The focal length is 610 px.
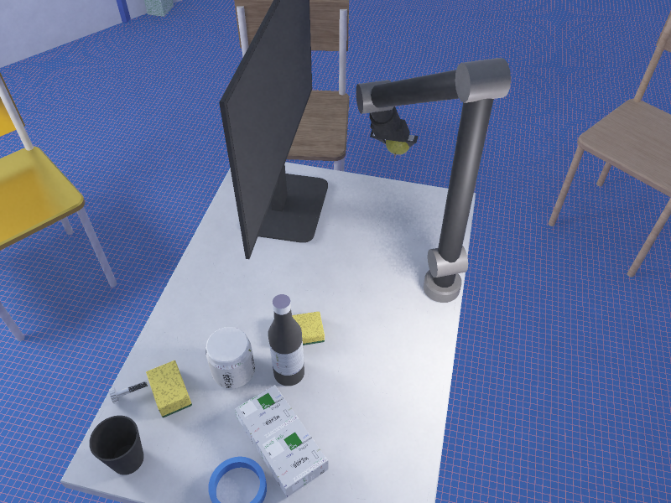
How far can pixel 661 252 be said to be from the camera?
252.8cm

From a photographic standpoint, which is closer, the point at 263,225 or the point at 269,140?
the point at 269,140

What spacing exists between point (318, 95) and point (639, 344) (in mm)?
1565

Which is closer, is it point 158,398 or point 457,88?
point 457,88

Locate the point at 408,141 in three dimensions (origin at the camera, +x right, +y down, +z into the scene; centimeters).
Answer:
(16.9, -25.4, 139.5)

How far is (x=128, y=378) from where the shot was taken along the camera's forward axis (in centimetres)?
116.7

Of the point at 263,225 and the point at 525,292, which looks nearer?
the point at 263,225

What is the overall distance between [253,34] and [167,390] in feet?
5.305

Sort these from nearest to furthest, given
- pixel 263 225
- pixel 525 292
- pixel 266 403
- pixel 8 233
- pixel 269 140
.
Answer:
pixel 266 403
pixel 269 140
pixel 263 225
pixel 8 233
pixel 525 292

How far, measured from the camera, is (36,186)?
83.24 inches

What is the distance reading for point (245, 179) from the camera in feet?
3.519

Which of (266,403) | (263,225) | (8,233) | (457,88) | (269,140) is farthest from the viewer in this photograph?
(8,233)

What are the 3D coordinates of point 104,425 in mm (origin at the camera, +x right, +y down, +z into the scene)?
(-388, 293, 1017)

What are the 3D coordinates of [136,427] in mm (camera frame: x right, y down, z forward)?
(-331, 293, 1005)

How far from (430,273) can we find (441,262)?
92mm

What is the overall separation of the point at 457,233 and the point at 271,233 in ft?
1.504

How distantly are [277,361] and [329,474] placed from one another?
214 mm

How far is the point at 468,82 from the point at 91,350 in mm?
1808

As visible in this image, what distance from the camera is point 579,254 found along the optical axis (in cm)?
252.1

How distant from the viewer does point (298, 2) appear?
1.275 meters

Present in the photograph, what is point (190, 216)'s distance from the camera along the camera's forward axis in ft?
8.733

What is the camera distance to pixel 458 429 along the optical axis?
6.601 feet

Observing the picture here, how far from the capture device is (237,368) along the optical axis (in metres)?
1.100
